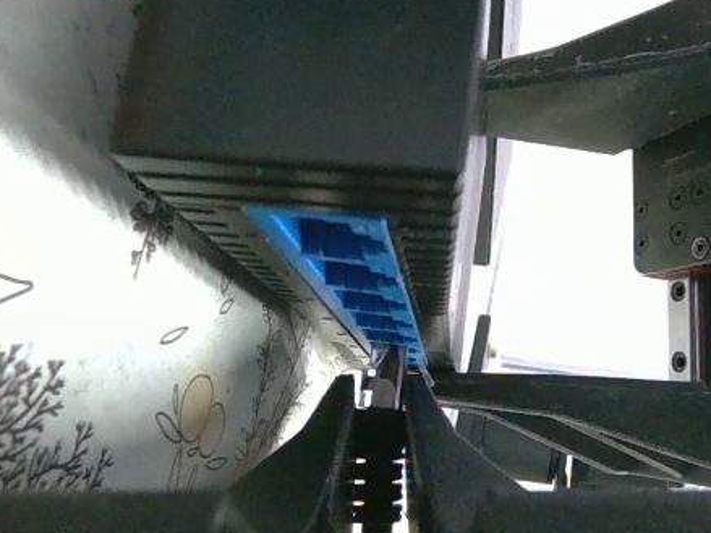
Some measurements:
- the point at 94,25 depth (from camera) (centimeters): 7
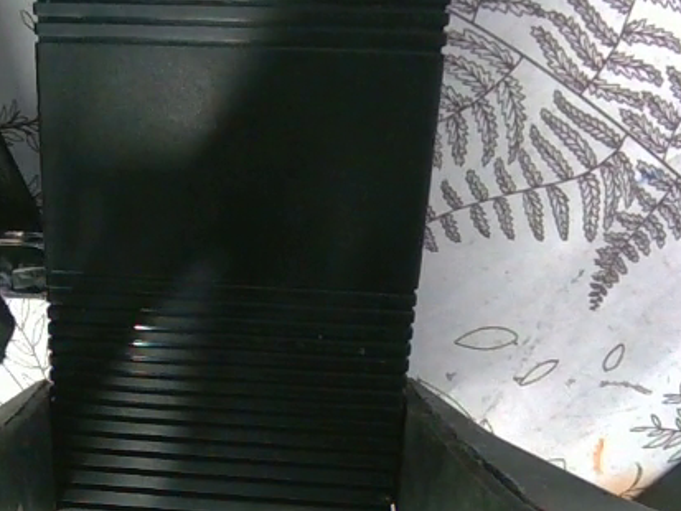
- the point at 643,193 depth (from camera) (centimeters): 15
